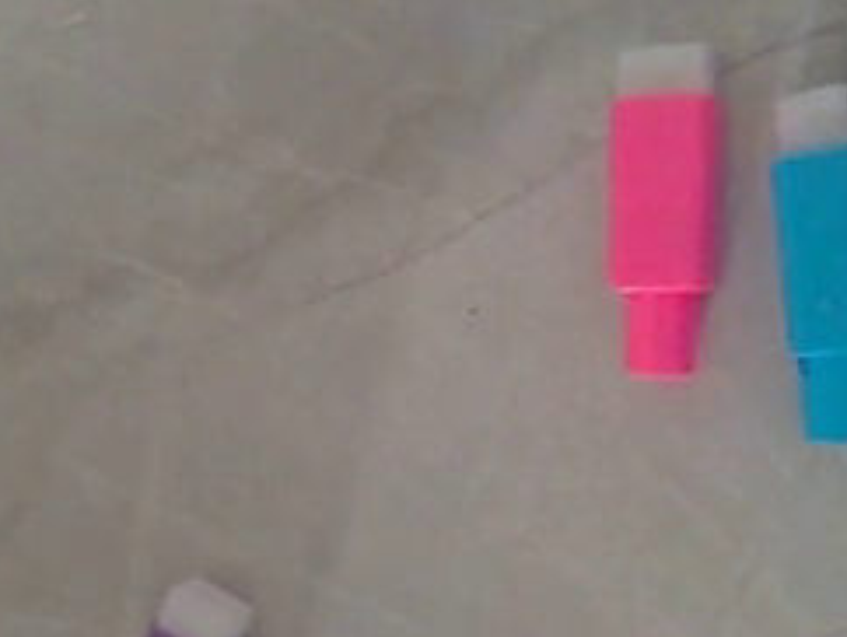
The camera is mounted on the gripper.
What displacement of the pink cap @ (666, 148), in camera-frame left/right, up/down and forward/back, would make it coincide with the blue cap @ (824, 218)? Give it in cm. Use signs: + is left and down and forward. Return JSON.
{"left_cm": -1.6, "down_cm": 1.0, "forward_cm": -0.9}
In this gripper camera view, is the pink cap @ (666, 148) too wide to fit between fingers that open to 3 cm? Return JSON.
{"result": false}
